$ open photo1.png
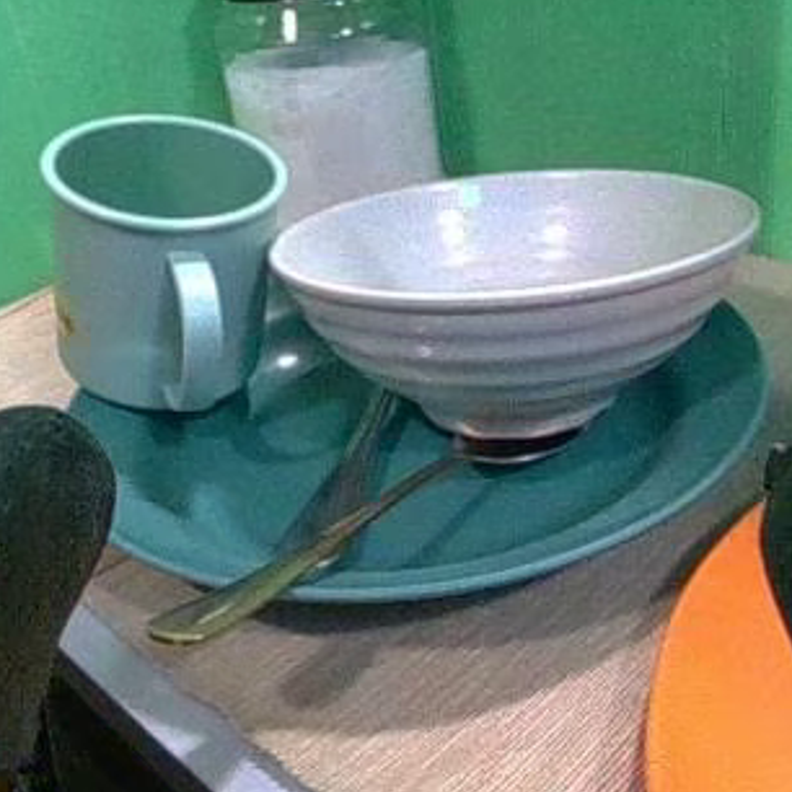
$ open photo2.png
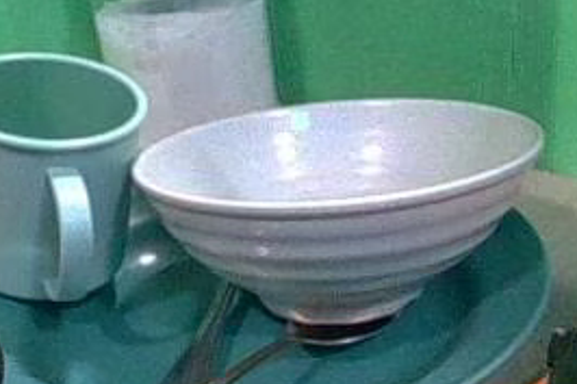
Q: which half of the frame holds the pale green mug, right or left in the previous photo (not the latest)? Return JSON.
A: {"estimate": "left"}
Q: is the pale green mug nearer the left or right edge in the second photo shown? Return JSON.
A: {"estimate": "left"}
